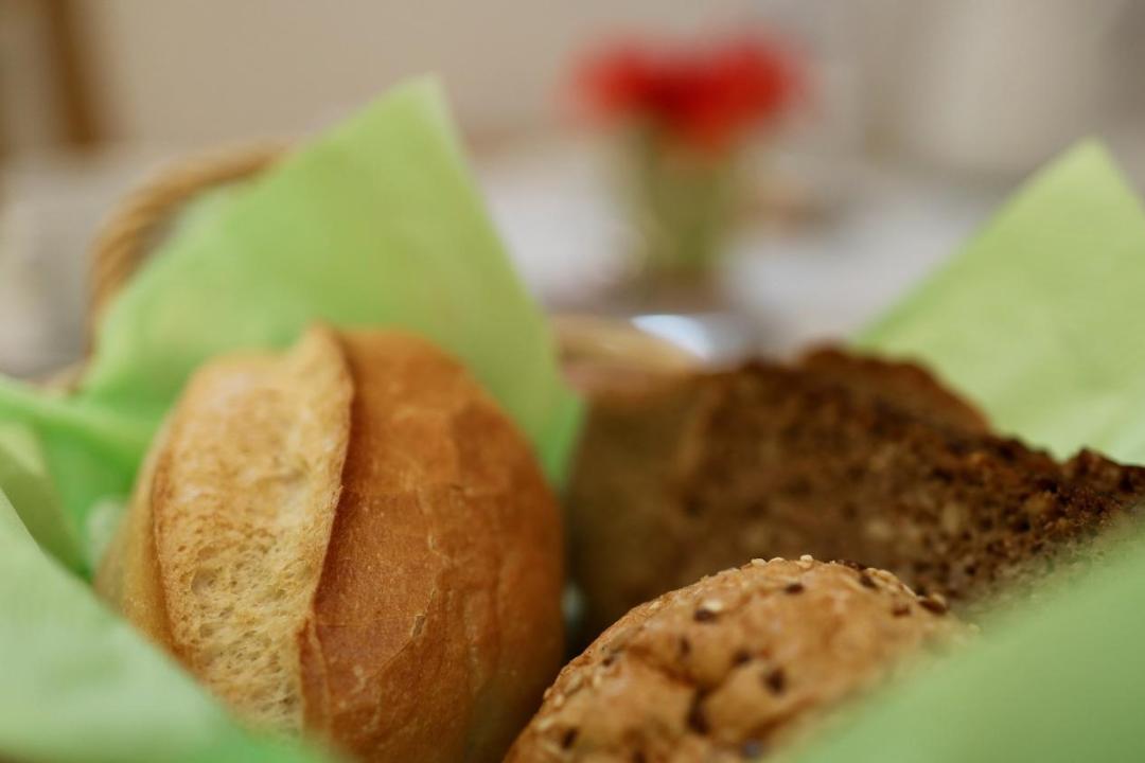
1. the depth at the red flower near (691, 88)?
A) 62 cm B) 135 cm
A
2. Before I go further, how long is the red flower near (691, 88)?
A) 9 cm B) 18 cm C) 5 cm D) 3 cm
A
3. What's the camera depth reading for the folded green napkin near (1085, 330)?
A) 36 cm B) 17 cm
A
